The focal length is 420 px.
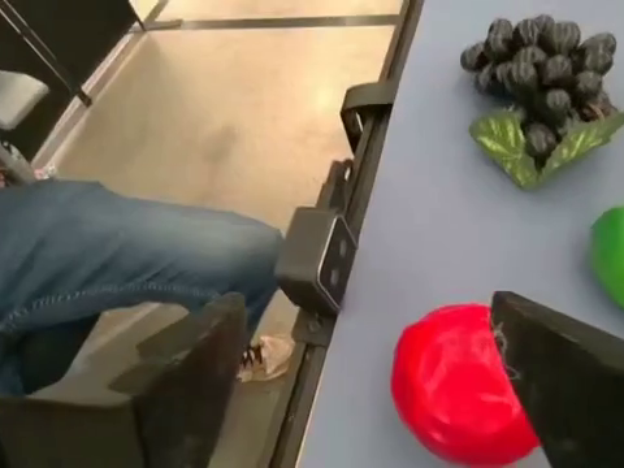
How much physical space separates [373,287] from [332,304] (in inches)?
1.20

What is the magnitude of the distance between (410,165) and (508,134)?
6.5 cm

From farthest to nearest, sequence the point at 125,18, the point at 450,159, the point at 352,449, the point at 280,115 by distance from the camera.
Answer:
the point at 125,18 > the point at 280,115 > the point at 450,159 > the point at 352,449

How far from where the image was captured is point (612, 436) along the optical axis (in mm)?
65

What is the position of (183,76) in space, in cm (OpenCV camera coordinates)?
(-56.8, -70.3, 188.7)

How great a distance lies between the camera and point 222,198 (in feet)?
4.759

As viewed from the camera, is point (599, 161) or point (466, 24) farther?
point (466, 24)

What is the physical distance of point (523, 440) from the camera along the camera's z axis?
0.495ft

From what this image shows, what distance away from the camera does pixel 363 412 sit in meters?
0.214

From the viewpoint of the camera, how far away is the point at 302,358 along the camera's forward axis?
0.792ft

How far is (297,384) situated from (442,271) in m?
0.105

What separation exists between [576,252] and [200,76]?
1.883m

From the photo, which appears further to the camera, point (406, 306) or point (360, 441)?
point (406, 306)

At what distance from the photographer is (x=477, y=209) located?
0.836ft

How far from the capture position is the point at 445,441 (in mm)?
157

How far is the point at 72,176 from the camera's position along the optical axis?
1723mm

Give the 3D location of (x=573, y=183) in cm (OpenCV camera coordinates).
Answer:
(15.9, -3.0, 24.8)

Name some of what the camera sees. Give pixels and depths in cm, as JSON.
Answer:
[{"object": "round red fruit", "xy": [466, 388], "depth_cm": 15.5}]
